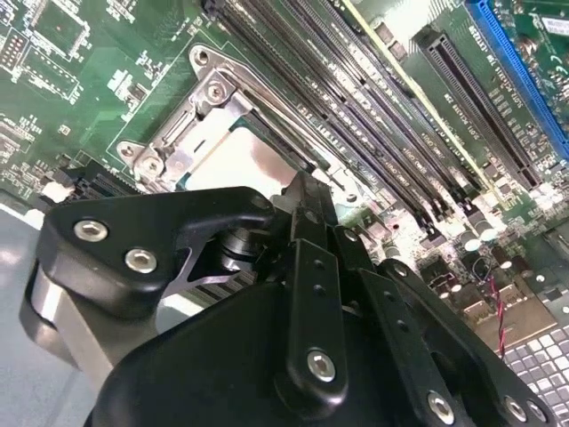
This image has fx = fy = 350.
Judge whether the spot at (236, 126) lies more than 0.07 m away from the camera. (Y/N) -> Y
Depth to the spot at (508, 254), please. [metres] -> 0.203 m.
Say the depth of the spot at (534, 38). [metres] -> Close to 0.112 m.
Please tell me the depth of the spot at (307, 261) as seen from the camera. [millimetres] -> Approximately 91 mm.
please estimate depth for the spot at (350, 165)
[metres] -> About 0.169 m from the camera.
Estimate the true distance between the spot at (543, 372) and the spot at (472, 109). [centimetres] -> Roughly 14.8 cm in a straight line.
